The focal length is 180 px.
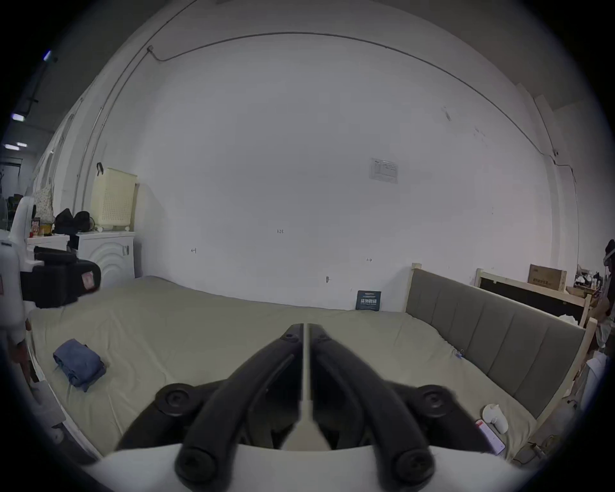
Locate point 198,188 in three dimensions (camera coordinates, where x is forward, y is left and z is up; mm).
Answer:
(1144, 804, 423)

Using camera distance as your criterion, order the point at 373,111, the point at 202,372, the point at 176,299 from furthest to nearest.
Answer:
the point at 373,111, the point at 176,299, the point at 202,372

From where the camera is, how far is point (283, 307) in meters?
1.079

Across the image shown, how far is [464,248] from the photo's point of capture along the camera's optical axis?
1.170 metres

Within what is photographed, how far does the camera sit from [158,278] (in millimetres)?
1162

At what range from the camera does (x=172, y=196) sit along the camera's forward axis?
3.754ft

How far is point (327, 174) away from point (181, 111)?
149.7 cm

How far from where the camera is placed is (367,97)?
108.6cm

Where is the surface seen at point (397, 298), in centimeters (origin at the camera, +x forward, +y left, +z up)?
(118.4, -64.9, -37.4)

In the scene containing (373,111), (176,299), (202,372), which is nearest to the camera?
(202,372)

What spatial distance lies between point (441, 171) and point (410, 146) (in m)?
0.335

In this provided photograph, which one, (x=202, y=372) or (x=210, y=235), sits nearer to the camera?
(x=202, y=372)

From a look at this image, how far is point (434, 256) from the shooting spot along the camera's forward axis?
1.175 m

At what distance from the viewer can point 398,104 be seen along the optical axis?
1081mm

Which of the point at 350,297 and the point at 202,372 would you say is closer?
the point at 202,372

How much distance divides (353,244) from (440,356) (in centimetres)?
83.2

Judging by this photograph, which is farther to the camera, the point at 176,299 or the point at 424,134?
the point at 424,134

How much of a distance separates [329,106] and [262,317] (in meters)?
1.496

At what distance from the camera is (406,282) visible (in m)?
1.178

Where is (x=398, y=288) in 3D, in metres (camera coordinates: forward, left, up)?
(1.182, -0.652, -0.300)

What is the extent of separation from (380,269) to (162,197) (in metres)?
1.769

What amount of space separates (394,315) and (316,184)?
988mm

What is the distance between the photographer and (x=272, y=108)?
1.109m
